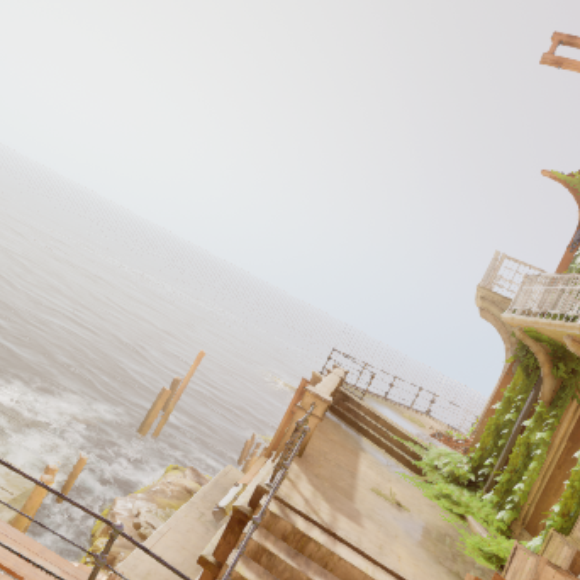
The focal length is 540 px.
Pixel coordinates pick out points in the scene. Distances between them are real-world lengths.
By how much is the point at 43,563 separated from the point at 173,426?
29624mm

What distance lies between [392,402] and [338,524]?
1480 cm

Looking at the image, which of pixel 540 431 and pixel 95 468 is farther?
pixel 95 468

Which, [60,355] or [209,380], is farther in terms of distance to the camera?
[209,380]

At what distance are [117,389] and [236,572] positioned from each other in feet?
101

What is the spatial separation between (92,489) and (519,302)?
18129mm

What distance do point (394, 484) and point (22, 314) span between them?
35.4 metres

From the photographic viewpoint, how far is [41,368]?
31650mm

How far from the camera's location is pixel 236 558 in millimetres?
5974

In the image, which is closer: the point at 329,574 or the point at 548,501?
the point at 329,574

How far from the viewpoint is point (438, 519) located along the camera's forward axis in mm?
11648

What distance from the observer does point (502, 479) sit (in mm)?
13402

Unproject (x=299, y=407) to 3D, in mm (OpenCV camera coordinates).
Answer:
(106, 2171, 10531)

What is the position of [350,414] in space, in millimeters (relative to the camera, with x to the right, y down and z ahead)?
(1696, 3678, 17059)

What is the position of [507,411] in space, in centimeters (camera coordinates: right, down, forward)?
(546, 302, 1487)

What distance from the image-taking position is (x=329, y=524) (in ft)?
26.8

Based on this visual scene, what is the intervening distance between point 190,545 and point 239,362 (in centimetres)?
5454

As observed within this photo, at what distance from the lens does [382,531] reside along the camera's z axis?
29.9ft

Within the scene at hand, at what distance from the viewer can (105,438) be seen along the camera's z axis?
90.8 feet

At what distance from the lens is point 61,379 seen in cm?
3192

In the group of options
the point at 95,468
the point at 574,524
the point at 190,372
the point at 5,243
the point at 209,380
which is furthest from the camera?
the point at 5,243

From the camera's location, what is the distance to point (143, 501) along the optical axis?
19.0 m

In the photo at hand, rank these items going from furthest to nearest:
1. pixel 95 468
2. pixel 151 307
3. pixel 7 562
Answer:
pixel 151 307 > pixel 95 468 > pixel 7 562
